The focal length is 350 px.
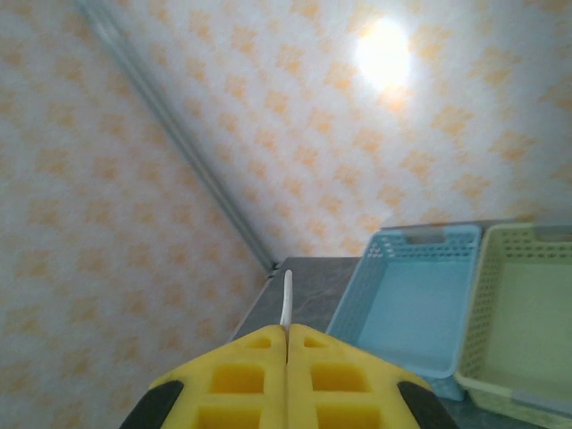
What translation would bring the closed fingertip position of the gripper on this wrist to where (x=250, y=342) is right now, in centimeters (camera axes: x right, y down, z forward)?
(-0.9, -0.5, -1.4)

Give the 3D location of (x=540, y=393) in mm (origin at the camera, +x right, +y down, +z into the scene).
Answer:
(319, 232, 441)

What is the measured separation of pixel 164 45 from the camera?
0.70 metres

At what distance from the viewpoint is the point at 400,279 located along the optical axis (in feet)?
2.32

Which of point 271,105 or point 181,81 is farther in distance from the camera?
point 181,81

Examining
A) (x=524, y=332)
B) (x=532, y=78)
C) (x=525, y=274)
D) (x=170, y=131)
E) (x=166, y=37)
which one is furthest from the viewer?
(x=170, y=131)

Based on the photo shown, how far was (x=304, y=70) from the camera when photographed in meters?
0.60

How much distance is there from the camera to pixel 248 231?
96.1 cm

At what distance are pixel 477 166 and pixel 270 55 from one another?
0.40 meters

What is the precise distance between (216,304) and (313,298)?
0.848ft

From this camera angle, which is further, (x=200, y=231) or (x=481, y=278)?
(x=200, y=231)

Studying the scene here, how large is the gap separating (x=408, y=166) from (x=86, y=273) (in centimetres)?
63.5

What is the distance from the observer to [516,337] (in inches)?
20.02

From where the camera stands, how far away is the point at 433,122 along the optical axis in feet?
1.80

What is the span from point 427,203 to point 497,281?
17.6 cm

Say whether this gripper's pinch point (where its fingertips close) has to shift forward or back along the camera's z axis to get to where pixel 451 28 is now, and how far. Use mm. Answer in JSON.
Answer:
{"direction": "forward", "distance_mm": 363}

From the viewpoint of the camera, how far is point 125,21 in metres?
0.71

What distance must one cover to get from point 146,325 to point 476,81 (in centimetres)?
75.5

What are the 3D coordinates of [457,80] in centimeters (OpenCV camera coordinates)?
(23.9, -18.6, 49.4)

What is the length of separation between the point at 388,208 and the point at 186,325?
530 millimetres

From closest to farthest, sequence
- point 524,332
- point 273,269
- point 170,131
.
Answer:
point 524,332
point 170,131
point 273,269

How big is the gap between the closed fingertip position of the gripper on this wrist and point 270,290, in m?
0.82

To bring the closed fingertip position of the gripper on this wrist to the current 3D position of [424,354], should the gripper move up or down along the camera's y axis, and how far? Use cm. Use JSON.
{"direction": "down", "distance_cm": 19.4}

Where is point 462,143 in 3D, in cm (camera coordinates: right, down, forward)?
(27.3, -10.8, 54.8)

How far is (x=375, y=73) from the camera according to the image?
1.781 feet

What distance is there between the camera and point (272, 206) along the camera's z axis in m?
0.87
